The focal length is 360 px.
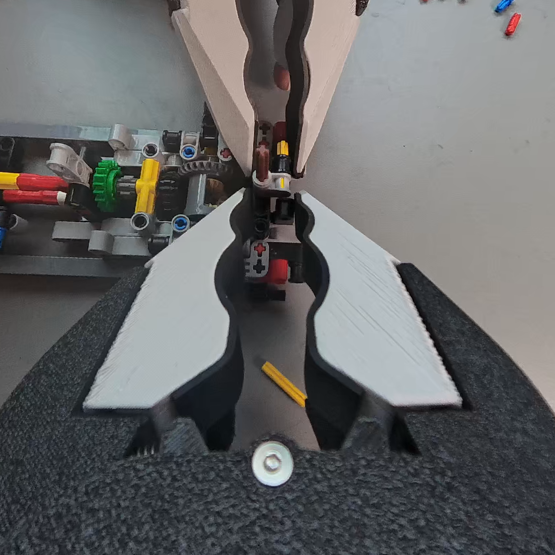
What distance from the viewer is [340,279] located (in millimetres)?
92

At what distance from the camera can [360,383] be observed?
0.070 metres

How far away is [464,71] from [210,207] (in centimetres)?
16.9

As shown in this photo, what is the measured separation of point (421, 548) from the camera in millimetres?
49

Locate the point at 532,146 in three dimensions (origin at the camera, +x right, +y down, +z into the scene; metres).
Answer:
(0.138, -0.073, 0.189)

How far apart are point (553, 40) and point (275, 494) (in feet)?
0.926

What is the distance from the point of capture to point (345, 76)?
19.0 cm

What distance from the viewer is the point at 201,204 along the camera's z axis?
0.479ft

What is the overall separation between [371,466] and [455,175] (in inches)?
6.73

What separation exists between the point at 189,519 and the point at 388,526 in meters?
0.025

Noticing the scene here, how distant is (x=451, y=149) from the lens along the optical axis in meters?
0.186

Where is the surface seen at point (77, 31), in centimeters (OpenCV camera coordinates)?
(-11.3, -13.9, 18.6)

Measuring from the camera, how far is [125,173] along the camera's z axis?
0.153 m

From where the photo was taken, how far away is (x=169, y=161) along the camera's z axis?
153 millimetres

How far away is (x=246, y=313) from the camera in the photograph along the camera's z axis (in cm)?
16.7

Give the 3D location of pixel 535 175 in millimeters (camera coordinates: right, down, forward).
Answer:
(136, -56, 186)
